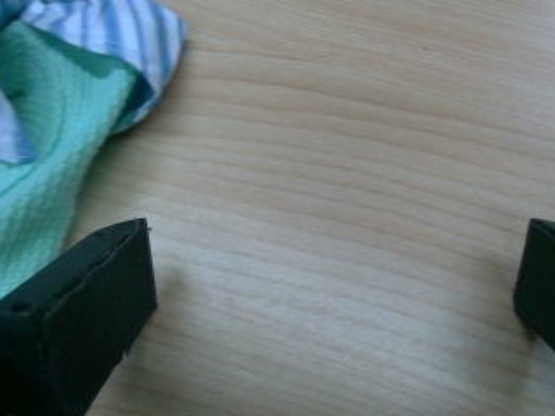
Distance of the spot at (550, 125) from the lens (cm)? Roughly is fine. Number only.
11
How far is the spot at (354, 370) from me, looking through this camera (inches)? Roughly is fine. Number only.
3
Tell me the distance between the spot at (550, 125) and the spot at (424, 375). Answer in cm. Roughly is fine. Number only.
9
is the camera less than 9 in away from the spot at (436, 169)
yes
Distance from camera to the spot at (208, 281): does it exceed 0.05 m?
yes
